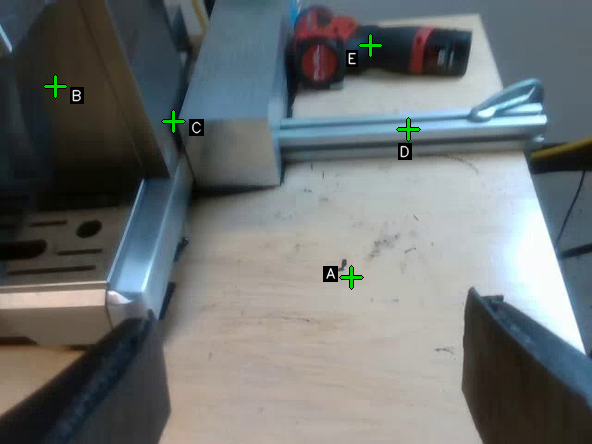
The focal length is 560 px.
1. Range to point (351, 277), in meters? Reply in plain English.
Close to 0.441 m.
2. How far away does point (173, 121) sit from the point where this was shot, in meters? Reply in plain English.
That's 0.482 m.
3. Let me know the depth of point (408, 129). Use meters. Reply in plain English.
Somewhere near 0.518 m.
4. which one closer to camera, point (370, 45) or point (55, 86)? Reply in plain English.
Point (55, 86).
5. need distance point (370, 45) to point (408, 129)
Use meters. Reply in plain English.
Roughly 0.167 m.
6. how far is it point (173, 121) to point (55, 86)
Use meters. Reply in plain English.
My estimate is 0.102 m.
